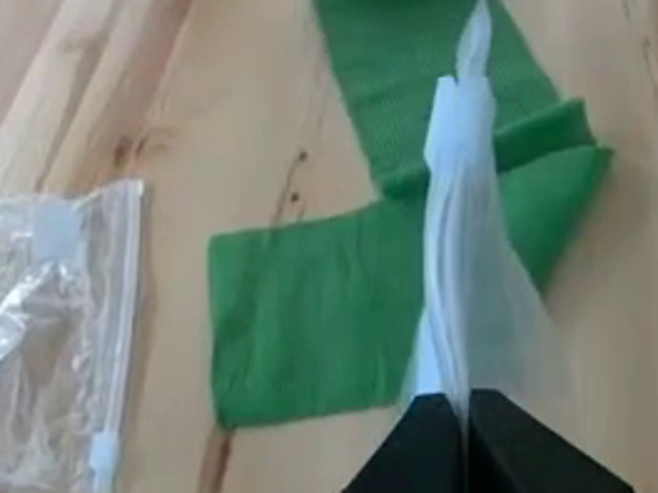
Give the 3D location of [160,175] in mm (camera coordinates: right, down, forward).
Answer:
(-84, -35, 413)

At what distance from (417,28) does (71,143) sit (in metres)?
0.195

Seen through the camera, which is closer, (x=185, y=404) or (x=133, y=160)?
(x=185, y=404)

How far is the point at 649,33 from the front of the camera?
413 mm

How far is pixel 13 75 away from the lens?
48.9cm

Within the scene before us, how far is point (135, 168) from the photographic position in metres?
0.419

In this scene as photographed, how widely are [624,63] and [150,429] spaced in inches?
11.29

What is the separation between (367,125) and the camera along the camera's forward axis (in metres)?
0.406

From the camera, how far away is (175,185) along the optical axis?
1.332ft

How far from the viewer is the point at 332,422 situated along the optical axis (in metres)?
0.310

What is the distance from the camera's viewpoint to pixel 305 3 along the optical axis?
0.481 meters

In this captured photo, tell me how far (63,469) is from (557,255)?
0.715 ft

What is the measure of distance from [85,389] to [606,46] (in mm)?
303

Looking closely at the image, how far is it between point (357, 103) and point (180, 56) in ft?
0.385

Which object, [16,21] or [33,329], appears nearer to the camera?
[33,329]

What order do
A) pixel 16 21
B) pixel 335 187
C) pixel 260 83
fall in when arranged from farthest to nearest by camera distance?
pixel 16 21 > pixel 260 83 > pixel 335 187

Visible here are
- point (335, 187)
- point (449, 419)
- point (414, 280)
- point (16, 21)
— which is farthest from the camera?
point (16, 21)

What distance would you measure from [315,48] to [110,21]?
0.449ft

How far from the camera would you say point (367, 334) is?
331 millimetres

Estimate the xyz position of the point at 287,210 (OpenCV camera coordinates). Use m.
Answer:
(-0.019, -0.016, 0.383)

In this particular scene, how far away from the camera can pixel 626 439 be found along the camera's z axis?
282mm

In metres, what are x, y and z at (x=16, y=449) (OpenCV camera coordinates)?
(-0.125, 0.081, 0.325)
